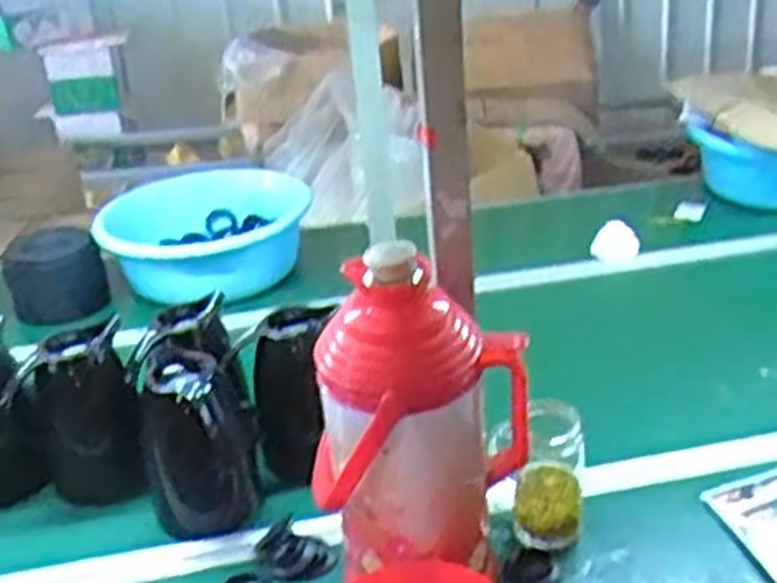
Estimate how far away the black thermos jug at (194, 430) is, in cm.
114.7
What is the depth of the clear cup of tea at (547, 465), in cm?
105.6
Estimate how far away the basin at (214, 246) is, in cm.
176.0
